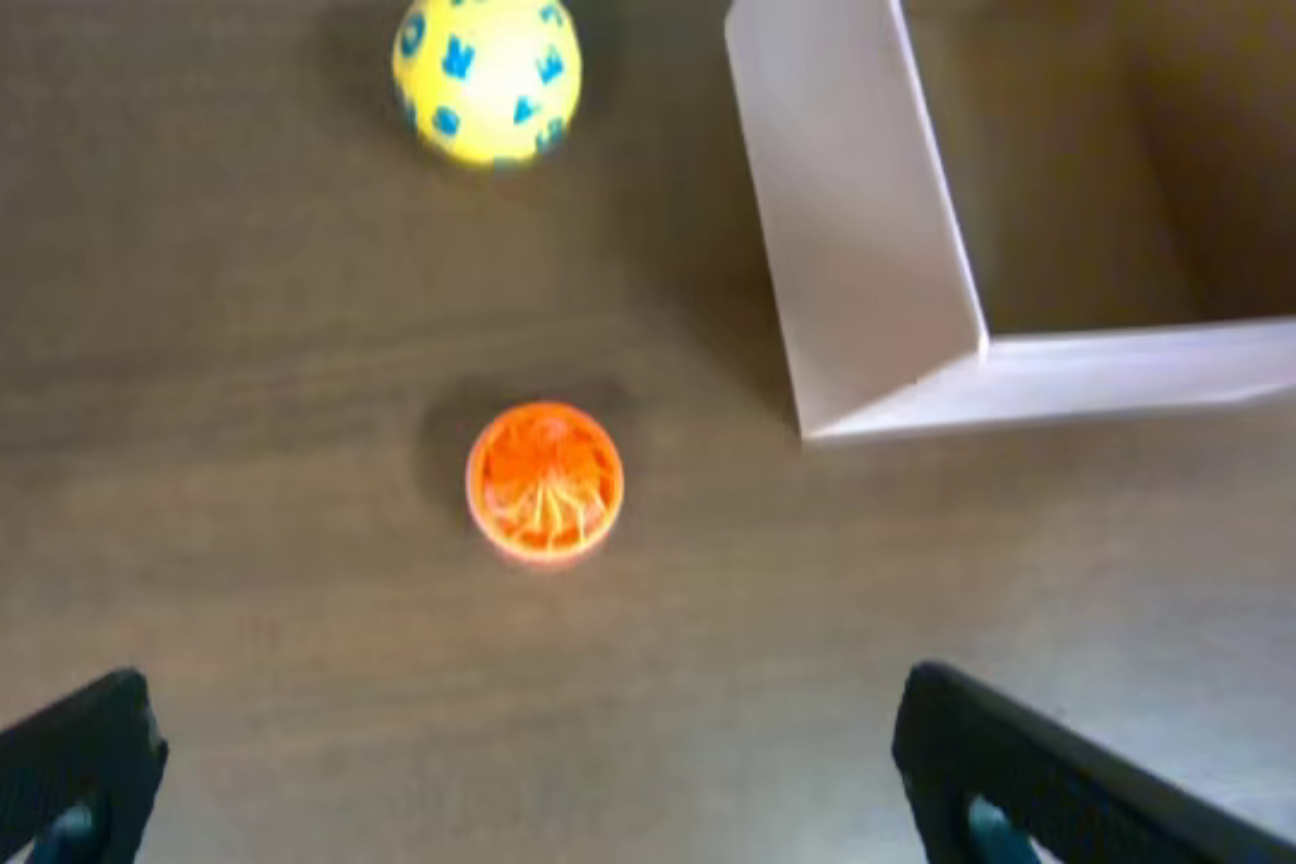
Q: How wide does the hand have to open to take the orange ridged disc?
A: 51 mm
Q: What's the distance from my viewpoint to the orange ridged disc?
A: 253 mm
